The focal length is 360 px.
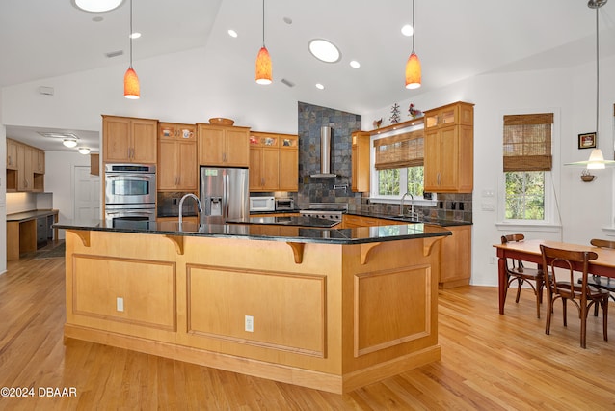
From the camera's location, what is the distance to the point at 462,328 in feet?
11.4

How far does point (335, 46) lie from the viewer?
5247 millimetres

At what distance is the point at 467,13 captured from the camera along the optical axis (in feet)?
12.7

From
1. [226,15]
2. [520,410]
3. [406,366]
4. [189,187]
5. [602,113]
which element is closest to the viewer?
[520,410]

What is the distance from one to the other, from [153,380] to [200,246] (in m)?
0.96

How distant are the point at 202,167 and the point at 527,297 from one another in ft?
17.1

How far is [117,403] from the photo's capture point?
2.21 meters

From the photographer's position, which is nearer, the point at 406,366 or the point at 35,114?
the point at 406,366

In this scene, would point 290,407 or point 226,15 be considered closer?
point 290,407

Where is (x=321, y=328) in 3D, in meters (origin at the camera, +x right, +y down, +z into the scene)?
(0.09, 0.81, 2.40)

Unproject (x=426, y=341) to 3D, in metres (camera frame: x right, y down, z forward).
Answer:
(0.90, 1.03, 2.76)

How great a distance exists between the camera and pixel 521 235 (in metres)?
4.17

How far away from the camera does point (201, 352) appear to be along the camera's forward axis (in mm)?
2718

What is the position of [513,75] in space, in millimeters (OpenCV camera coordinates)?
(2745, -1729, 4838)

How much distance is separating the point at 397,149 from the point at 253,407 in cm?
515

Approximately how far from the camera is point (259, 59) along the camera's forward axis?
9.33ft

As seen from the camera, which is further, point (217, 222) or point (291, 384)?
point (217, 222)

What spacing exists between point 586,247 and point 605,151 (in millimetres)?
1413

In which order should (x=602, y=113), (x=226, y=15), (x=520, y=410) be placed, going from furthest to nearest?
(x=226, y=15)
(x=602, y=113)
(x=520, y=410)

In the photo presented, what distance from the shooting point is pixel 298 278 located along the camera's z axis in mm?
2456

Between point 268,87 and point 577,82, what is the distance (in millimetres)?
5063

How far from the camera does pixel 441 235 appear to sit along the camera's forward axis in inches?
105

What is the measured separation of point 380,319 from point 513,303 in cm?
260
